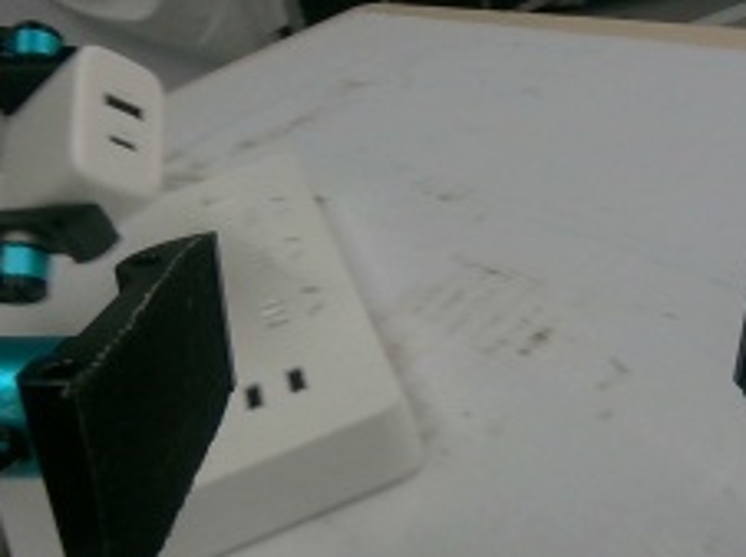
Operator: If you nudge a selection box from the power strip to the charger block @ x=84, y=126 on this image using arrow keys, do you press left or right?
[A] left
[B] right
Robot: A
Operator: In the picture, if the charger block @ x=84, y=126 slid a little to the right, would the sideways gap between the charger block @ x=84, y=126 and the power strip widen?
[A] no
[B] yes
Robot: A
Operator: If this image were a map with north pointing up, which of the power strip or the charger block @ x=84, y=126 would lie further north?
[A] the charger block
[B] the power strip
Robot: A
